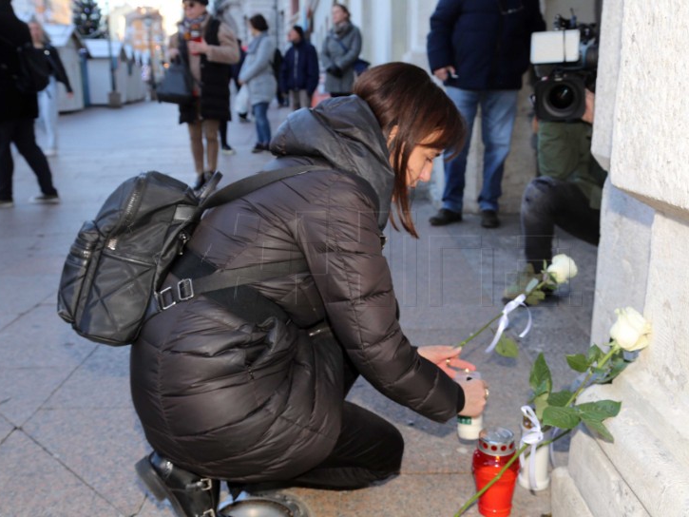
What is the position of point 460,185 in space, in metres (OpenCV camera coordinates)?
(0.91, -0.57, 6.02)

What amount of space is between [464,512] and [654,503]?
3.06 feet

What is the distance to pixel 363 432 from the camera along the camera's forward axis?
90.9 inches

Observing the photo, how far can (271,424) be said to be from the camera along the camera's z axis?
194 cm

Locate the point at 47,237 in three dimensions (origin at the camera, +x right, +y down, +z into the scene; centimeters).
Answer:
(-237, -17, 616)

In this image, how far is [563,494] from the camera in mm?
2043

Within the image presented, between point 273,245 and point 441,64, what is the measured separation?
422 centimetres

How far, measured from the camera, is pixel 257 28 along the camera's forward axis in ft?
34.5

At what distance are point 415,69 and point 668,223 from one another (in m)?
0.86

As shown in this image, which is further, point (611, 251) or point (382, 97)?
point (611, 251)

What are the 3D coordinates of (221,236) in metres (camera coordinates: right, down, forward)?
(-0.31, -0.06, 1.97)

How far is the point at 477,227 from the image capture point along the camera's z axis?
236 inches

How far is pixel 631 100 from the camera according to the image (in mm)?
1586

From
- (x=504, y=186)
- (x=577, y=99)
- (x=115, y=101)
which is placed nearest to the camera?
(x=577, y=99)

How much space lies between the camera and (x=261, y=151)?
10.9m

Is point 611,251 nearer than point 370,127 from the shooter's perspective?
No

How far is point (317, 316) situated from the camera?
209 cm

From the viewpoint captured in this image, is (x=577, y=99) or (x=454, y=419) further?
(x=577, y=99)

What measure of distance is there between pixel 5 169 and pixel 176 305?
590 cm

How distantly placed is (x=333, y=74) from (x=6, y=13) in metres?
4.18

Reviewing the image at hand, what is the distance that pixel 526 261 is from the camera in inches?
173

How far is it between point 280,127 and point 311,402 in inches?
29.3

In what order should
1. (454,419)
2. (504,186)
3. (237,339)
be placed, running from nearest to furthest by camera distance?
(237,339), (454,419), (504,186)
